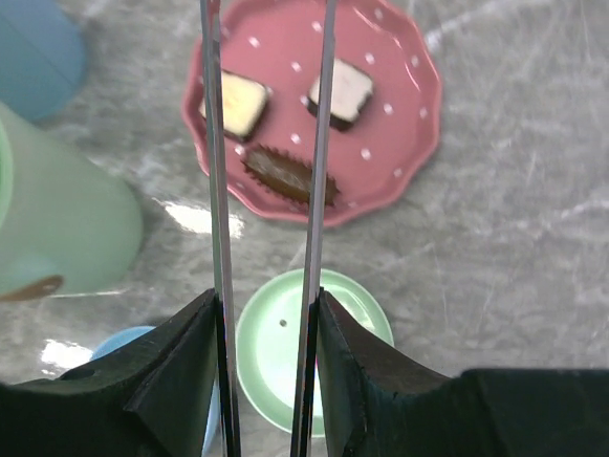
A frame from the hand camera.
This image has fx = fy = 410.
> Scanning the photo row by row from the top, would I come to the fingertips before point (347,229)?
no
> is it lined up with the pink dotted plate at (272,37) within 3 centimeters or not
yes
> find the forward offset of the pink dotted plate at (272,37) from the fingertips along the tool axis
~26.1 centimeters
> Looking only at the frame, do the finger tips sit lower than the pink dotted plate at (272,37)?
yes
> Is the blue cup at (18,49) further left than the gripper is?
yes
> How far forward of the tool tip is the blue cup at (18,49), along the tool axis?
~19.3 centimeters
